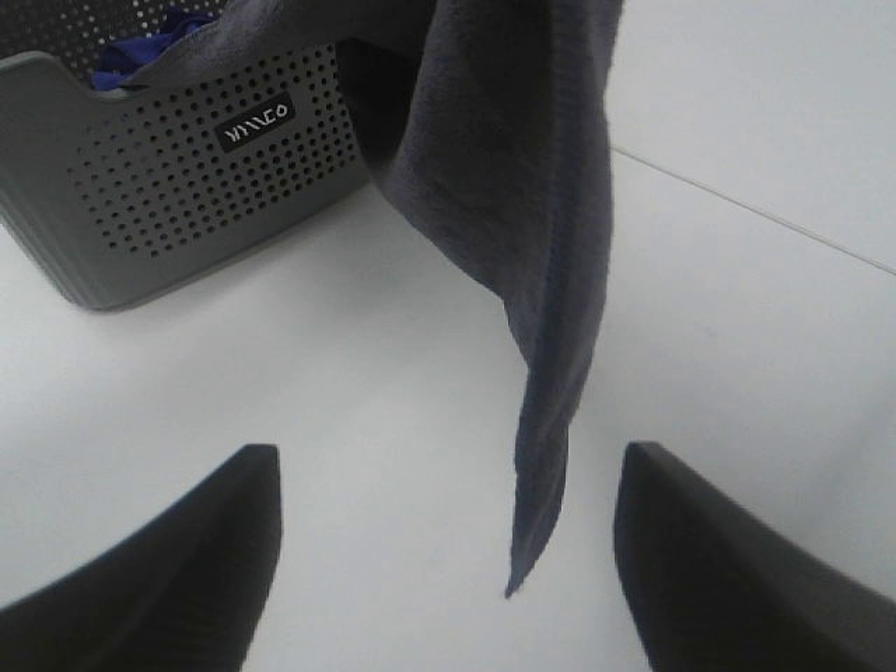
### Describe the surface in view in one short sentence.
It is a smooth, plain white surface.

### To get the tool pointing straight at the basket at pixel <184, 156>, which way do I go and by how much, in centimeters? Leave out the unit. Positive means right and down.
(-16.2, -0.5)

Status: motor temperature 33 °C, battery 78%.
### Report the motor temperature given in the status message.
33 °C

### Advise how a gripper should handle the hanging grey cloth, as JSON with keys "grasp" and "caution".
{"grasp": "pinch a fold of the fabric between the fingers", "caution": "move slowly so the loose end does not snag or drag"}

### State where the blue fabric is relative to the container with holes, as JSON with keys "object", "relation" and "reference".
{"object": "blue fabric", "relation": "in", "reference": "container with holes"}

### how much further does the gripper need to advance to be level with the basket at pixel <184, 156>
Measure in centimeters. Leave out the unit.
35.9

